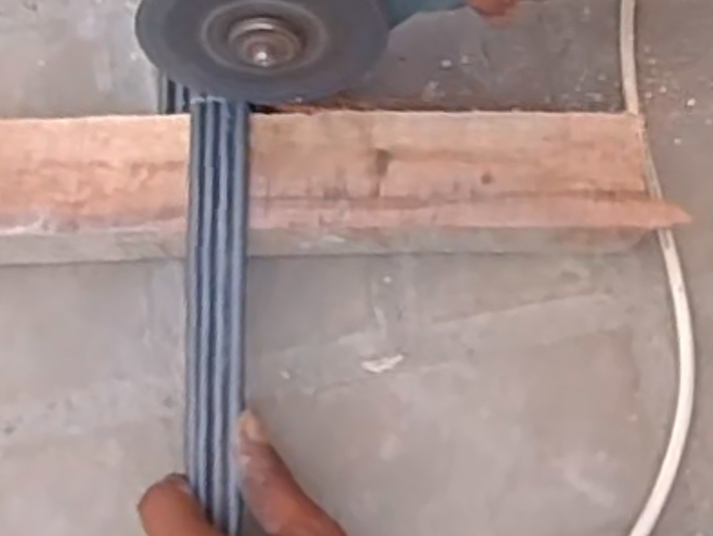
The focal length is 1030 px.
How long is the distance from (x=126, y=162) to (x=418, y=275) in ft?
0.47

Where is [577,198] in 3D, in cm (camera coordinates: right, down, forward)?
(10.2, -3.2, 46.3)

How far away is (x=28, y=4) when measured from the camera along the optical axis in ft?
1.81

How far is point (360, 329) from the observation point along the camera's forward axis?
487mm

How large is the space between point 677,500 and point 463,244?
15.3 cm

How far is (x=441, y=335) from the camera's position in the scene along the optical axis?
487 mm

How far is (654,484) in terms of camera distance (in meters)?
0.46

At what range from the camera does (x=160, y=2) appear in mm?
409

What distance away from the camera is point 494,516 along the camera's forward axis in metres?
0.46

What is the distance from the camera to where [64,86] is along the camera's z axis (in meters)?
0.54

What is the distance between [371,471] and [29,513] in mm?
150

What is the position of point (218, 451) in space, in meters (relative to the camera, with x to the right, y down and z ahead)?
(-0.053, 0.072, 0.416)

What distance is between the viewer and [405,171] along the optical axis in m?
0.47

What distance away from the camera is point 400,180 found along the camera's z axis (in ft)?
1.52

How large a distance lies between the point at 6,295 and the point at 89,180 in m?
0.07

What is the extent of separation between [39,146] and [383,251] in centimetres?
16.4

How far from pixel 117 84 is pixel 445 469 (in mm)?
255

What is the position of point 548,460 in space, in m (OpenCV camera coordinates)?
(0.088, 0.087, 0.464)
